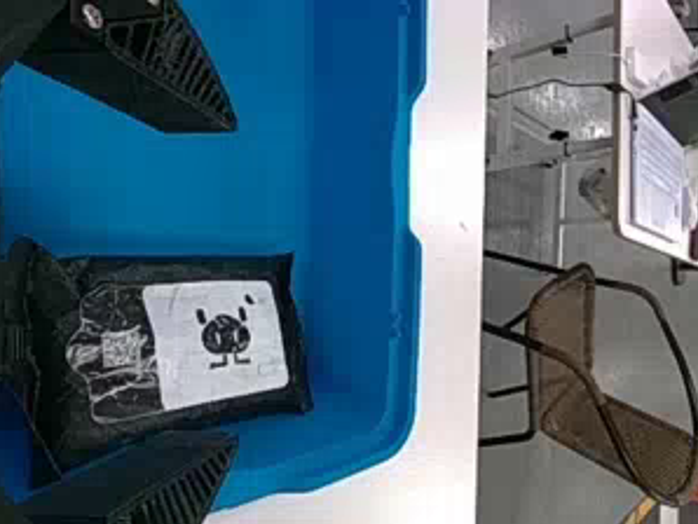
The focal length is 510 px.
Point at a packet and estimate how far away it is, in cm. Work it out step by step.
Location: (172, 352)
Edge pixels: (28, 357), (297, 320)
Apparent span = √((297 − 28)² + (357 − 320)²) = 272 px
Actual span ≈ 11.6 cm
Depth = focal length × actual span / apparent span = 510 × 11.6 / 272 = 21.8 cm
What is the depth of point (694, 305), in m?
4.799
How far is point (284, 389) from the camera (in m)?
0.257
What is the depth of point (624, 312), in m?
3.324
